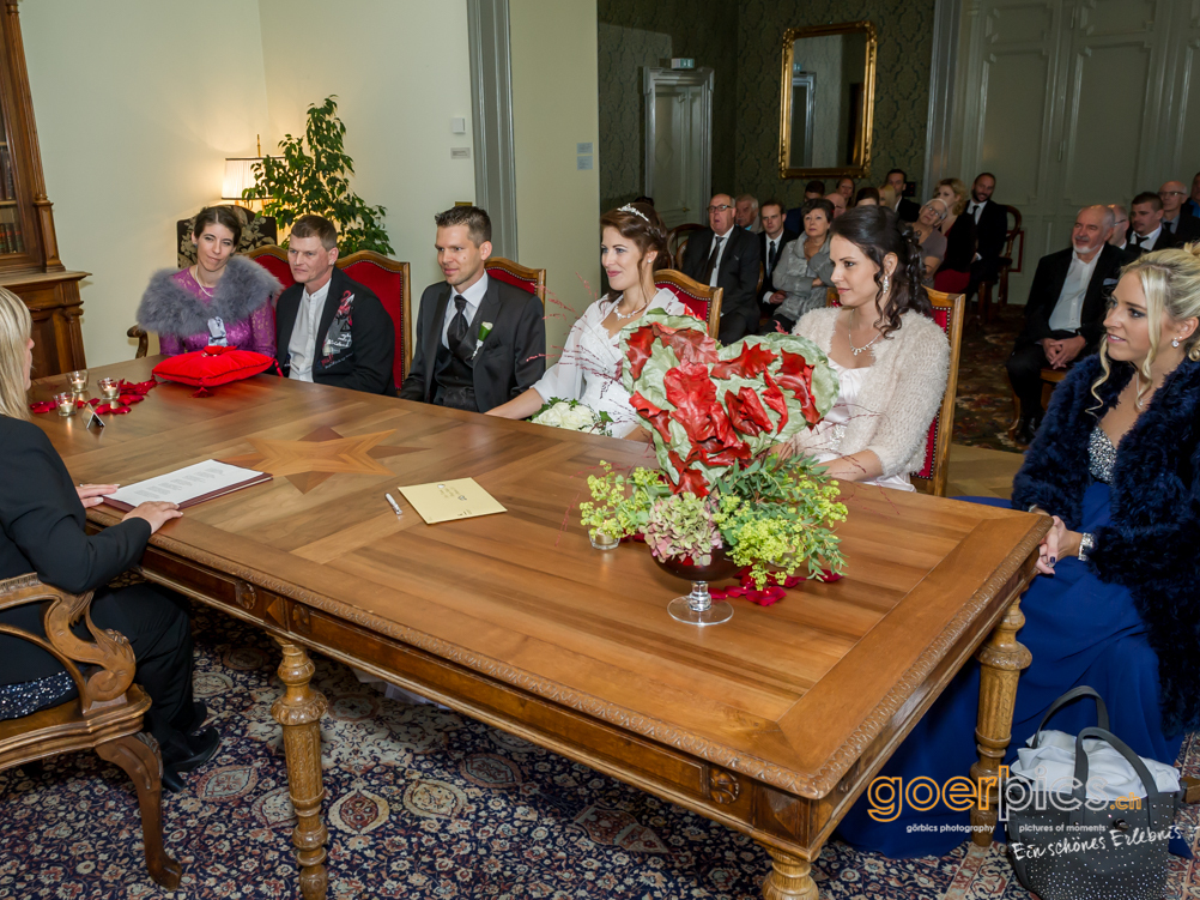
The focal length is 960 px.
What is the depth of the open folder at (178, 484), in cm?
216.4
